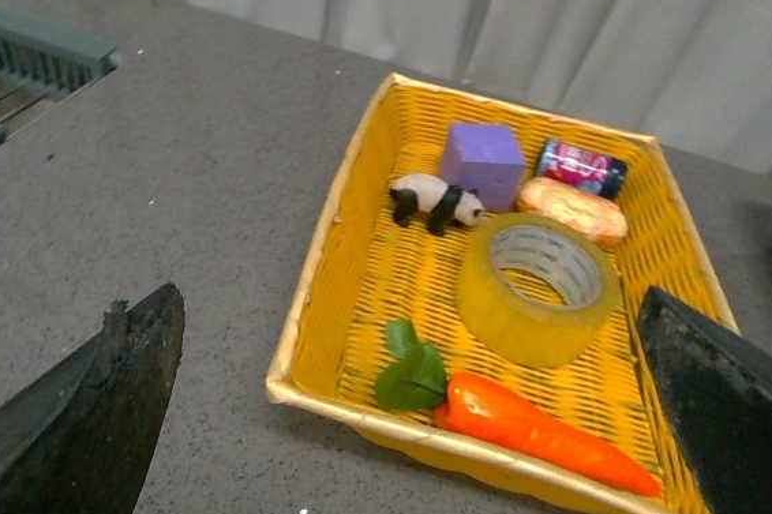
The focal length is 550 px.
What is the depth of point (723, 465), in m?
0.08
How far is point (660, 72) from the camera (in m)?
0.62
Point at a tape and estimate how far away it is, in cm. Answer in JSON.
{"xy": [529, 331], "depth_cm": 36.7}
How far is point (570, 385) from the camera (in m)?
0.38
